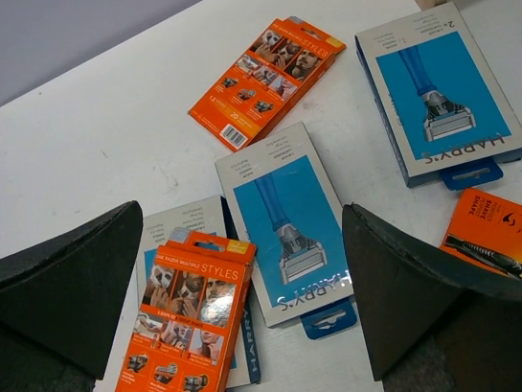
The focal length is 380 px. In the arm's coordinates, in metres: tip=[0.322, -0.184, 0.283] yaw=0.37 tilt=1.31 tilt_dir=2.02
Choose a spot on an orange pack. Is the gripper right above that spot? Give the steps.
Orange pack: at (191, 314)
Spot straight below the gripper: (323, 282)
Offset right in the image ≈ -0.123 m
Offset up in the image ≈ -0.030 m
Image right, in the arm's axes = (cos(yaw), sin(yaw)) = (cos(0.37), sin(0.37)) = (0.932, 0.362)
Image up, in the arm's axes = (-sin(yaw), cos(yaw)) = (-0.362, 0.932)
Move = offset right × image right + offset up × image up = -0.123 × (0.932, 0.362) + (-0.030) × (-0.362, 0.932) = (-0.104, -0.072) m
Target = tip + move = (0.322, -0.184) + (-0.104, -0.072) = (0.218, -0.256) m
Distance to move = √((-0.104)² + (-0.072)²) = 0.126 m
Lined up (within 0.02 m)? 0.126 ≥ 0.02, so no
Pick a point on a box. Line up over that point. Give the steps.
Box: at (450, 121)
Spot straight below the gripper: (323, 282)
Offset right in the image ≈ 0.135 m
Offset up in the image ≈ 0.151 m
Image right, in the arm's axes = (cos(yaw), sin(yaw)) = (cos(0.37), sin(0.37)) = (0.932, 0.362)
Image up, in the arm's axes = (-sin(yaw), cos(yaw)) = (-0.362, 0.932)
Move = offset right × image right + offset up × image up = 0.135 × (0.932, 0.362) + 0.151 × (-0.362, 0.932) = (0.071, 0.190) m
Target = tip + move = (0.322, -0.184) + (0.071, 0.190) = (0.393, 0.006) m
Distance to move = √(0.071² + 0.190²) = 0.203 m
Lined up before the move (within 0.02 m)? 0.203 ≥ 0.02, so no
